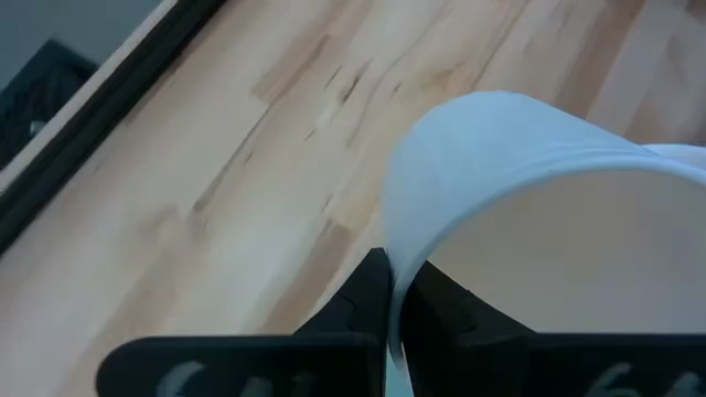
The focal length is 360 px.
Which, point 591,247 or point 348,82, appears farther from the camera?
point 348,82

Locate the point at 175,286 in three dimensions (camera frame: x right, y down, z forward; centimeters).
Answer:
(-14.6, 6.8, 28.7)

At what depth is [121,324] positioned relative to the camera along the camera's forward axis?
277 millimetres

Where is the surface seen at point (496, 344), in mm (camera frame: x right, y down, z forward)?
(17, 17, 43)

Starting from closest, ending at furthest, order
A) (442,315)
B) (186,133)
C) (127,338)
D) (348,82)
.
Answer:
(442,315), (127,338), (186,133), (348,82)

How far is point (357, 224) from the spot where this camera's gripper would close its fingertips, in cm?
20.5

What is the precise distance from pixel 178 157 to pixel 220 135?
0.040 meters

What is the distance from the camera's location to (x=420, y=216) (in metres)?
0.092

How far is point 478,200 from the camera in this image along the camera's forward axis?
78 mm

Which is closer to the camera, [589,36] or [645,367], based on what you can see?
[645,367]

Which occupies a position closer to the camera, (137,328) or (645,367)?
(645,367)

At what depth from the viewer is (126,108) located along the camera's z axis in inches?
12.05

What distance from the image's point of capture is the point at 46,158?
28.2 centimetres

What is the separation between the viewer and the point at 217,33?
33.2 centimetres

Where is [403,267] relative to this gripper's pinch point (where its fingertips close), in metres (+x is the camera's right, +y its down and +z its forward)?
(0.001, -0.004, -0.026)

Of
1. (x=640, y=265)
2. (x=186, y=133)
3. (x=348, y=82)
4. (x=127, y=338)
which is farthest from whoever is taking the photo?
(x=348, y=82)

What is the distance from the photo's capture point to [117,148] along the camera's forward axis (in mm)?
301

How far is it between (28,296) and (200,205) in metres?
0.143

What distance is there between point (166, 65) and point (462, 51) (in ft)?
0.930

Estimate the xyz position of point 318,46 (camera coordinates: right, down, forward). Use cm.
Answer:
(-3.7, -14.9, 34.2)

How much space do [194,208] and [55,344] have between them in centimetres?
14.2

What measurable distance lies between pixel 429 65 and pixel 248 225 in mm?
230

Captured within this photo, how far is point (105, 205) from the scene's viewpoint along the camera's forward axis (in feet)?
0.958

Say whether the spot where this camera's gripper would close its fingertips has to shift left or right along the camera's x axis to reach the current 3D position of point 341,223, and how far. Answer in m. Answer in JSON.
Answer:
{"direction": "left", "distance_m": 0.023}

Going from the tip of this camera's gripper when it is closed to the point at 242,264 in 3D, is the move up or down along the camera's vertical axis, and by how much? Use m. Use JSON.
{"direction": "down", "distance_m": 0.032}

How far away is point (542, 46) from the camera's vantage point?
371 millimetres

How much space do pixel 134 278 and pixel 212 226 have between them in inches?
2.84
